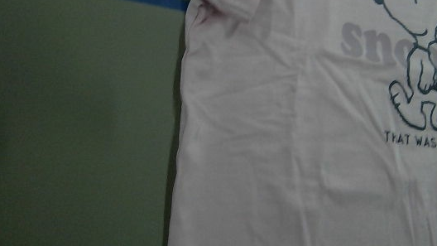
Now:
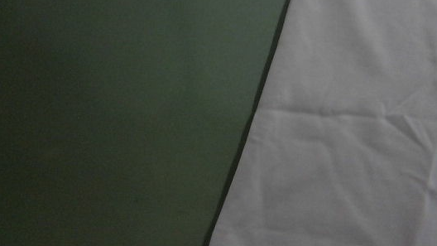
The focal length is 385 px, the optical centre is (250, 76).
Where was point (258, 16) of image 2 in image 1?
out of view
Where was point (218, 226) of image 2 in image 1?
out of view
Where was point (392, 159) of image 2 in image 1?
out of view
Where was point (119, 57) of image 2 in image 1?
out of view
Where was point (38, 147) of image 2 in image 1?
out of view
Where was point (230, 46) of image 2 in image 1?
out of view
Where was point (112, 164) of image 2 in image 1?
out of view
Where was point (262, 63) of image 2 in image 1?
out of view
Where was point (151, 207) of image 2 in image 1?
out of view
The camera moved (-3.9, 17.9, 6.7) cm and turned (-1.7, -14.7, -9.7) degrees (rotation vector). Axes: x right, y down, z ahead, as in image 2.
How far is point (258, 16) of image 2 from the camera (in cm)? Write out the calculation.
Match in image 1: out of view, so can't triangulate
Depth by eye ~ 19.7 cm
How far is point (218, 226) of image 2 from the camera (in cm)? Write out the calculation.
Match in image 1: out of view, so can't triangulate
Depth by eye ~ 18.4 cm
